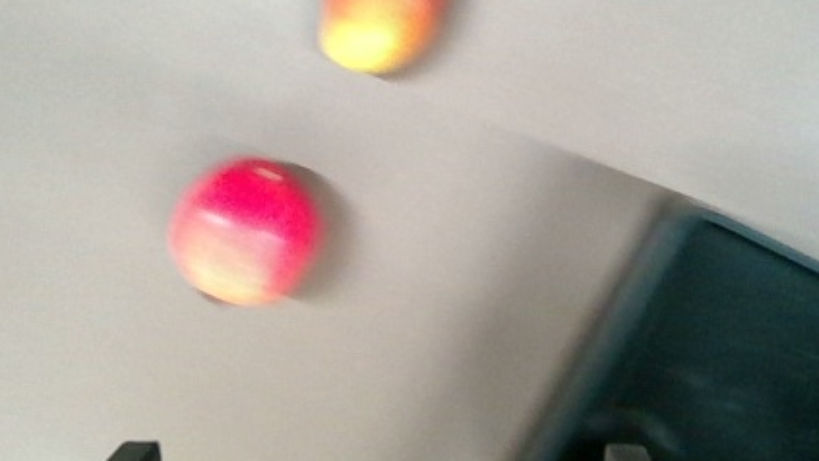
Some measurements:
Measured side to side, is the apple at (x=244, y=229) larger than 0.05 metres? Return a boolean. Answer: true
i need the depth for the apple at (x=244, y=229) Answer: roughly 0.383 metres
